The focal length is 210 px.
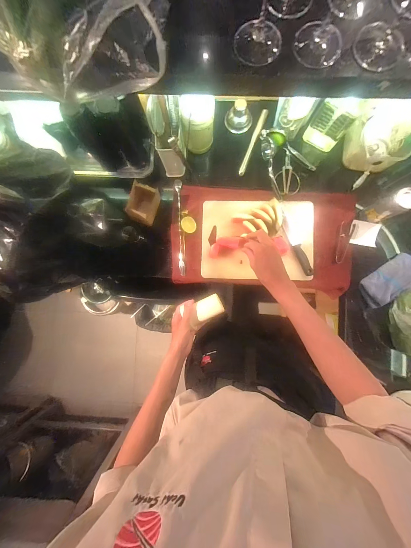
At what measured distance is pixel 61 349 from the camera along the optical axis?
4.561 feet

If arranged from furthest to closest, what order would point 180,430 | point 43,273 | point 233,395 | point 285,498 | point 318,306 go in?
point 318,306, point 43,273, point 233,395, point 180,430, point 285,498

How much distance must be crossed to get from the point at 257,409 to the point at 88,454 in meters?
1.202

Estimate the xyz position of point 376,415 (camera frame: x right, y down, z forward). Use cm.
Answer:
(23.7, 19.7, 29.7)

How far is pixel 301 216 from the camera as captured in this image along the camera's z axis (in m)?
0.678

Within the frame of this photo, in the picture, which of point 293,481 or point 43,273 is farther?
point 43,273

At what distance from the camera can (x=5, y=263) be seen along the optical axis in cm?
43.6

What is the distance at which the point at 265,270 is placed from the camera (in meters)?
0.455

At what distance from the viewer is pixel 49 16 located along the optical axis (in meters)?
0.309

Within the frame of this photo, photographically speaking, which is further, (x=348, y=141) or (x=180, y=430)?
(x=348, y=141)

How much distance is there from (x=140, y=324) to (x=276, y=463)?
865mm

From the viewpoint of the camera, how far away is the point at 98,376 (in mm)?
1426

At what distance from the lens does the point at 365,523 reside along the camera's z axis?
0.187 meters

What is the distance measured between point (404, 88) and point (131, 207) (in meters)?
0.627

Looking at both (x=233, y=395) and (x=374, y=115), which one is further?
(x=374, y=115)

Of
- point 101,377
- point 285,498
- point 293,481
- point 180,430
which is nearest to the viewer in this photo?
point 285,498

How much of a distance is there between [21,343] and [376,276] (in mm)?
1794

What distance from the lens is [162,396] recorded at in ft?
1.522

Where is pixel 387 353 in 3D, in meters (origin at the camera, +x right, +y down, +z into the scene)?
(0.756, 0.331, 0.886)

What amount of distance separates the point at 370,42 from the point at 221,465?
663 millimetres

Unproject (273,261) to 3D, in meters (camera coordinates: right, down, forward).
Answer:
(0.143, -0.026, 0.448)

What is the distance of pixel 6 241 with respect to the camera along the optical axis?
41.9 cm

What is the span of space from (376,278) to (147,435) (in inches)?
28.57
